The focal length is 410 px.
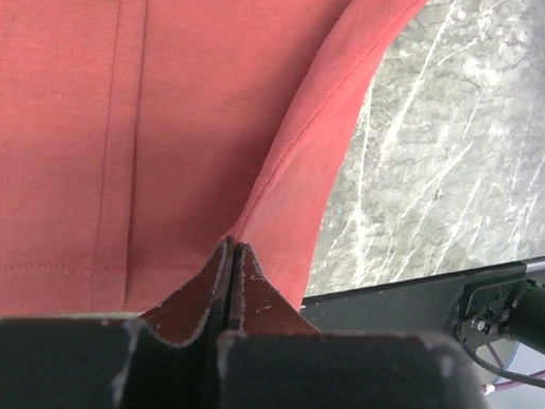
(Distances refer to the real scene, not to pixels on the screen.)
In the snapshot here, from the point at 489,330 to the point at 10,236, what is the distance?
435mm

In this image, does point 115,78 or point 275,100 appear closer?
point 115,78

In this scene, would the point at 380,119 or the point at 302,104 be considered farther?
the point at 380,119

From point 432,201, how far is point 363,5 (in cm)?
17.6

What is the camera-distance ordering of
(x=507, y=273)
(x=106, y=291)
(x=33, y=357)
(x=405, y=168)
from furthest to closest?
(x=507, y=273), (x=405, y=168), (x=106, y=291), (x=33, y=357)

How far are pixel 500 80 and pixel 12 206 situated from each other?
1.184 feet

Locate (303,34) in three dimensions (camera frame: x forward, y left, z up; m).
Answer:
(0.228, -0.017, 0.094)

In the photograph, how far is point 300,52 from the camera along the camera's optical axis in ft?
0.76

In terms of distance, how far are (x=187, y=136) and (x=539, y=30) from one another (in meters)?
0.33

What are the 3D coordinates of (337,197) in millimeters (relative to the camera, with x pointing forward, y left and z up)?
(277, -43, 5)

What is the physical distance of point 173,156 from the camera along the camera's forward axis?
206 millimetres

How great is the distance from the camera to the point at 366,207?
0.968 ft

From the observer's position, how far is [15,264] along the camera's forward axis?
17.8 cm

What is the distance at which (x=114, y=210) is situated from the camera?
19.5 centimetres

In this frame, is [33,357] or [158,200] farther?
[158,200]

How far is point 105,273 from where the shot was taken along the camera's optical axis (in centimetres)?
20.0

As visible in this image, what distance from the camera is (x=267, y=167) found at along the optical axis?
0.20 m

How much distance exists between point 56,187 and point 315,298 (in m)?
0.18

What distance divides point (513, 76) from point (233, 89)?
0.887ft

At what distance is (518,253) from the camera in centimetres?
44.7

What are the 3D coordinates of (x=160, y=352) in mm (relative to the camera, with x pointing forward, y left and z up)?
(42, 11, -15)

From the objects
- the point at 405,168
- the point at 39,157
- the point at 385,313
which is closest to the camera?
the point at 39,157

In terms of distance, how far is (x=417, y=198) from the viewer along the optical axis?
0.33 meters
